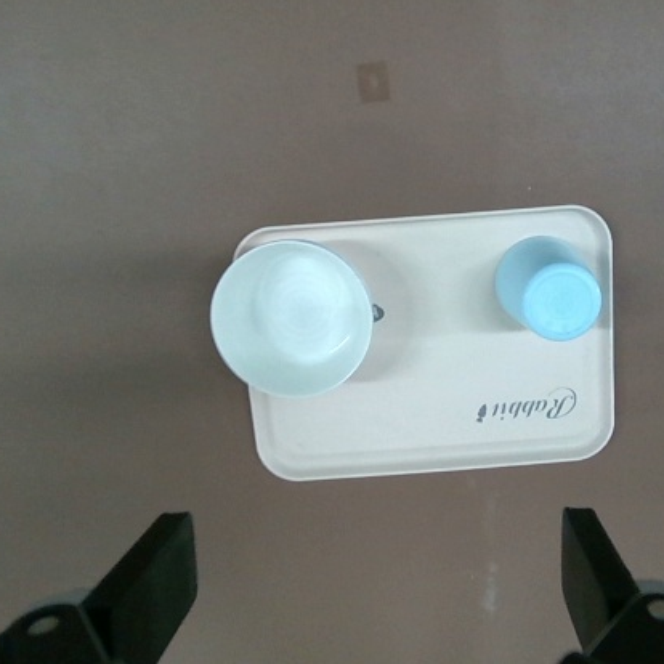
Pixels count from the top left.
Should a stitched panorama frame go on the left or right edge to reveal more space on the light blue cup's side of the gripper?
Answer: right
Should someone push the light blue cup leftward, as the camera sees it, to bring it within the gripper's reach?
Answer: yes
